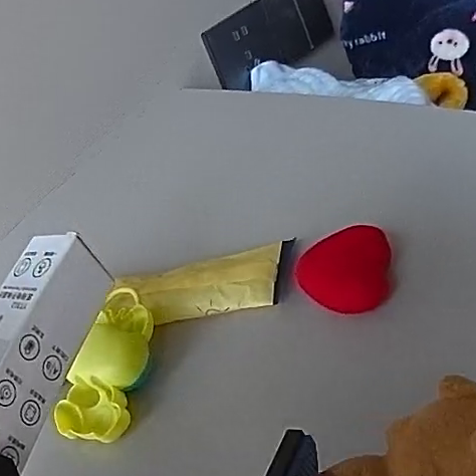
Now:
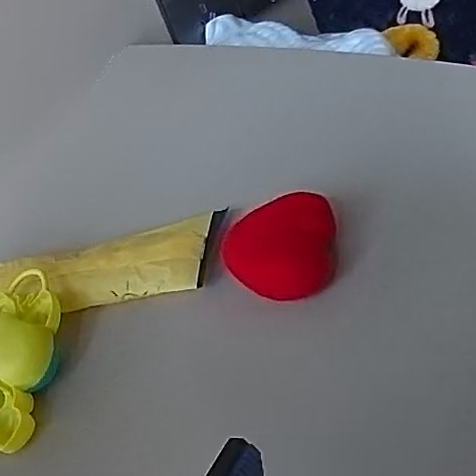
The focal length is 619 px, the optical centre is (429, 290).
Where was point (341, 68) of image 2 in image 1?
[380, 116]
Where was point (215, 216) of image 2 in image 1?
[284, 245]
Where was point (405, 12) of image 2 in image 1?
[435, 61]
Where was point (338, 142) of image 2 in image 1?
[386, 183]
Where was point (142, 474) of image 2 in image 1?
[230, 456]
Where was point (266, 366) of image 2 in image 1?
[335, 367]
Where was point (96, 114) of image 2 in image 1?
[159, 154]
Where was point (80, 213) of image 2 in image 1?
[155, 242]
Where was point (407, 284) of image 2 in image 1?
[449, 301]
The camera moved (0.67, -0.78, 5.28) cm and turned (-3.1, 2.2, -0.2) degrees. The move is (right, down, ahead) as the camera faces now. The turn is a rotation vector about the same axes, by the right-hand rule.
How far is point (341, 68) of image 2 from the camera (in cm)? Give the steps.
In image 1: (380, 116)
Lens distortion: too large to triangulate
Depth by eye ≈ 35.3 cm
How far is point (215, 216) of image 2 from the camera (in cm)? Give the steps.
In image 1: (284, 245)
Lens distortion: too large to triangulate
Depth by eye ≈ 27.0 cm
